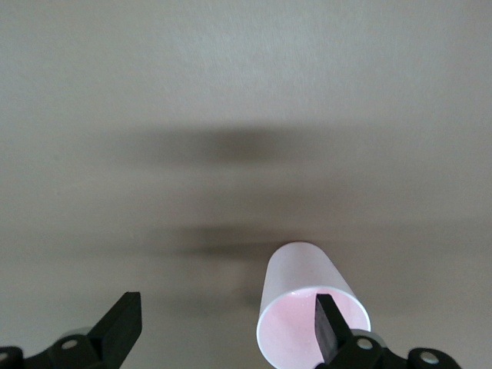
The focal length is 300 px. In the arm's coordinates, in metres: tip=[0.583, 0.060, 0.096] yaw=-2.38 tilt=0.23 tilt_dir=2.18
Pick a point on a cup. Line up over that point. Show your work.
Cup: at (301, 272)
Spot straight below the gripper: (240, 220)
Error right in the picture ≈ 0.046 m
Error up in the picture ≈ -0.012 m
Picture right, in the arm's axes = (cos(yaw), sin(yaw)) = (cos(-2.38), sin(-2.38)) = (-0.724, -0.690)
Picture up, in the arm's axes = (-sin(yaw), cos(yaw)) = (0.690, -0.724)
Move = error right * picture right + error up * picture up = 0.046 * (-0.724, -0.690) + (-0.012) * (0.690, -0.724) = (-0.042, -0.023) m
Goal = tip + move = (0.583, 0.060) + (-0.042, -0.023) = (0.541, 0.037) m
Distance to move = sqrt((-0.042)^2 + (-0.023)^2) = 0.048 m
Lined up before moving (within 0.02 m)? 0.048 >= 0.02, so no
